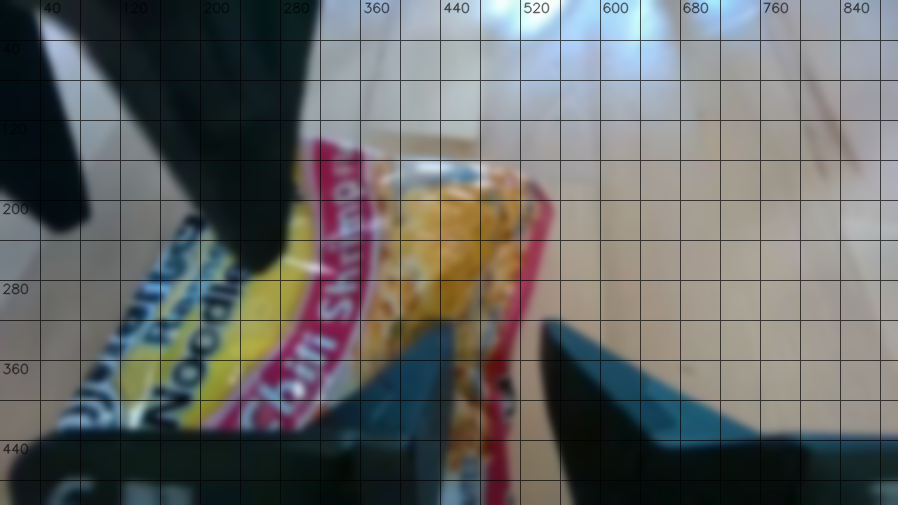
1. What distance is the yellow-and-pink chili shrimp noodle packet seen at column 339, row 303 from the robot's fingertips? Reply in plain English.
38 millimetres from the fingertips.
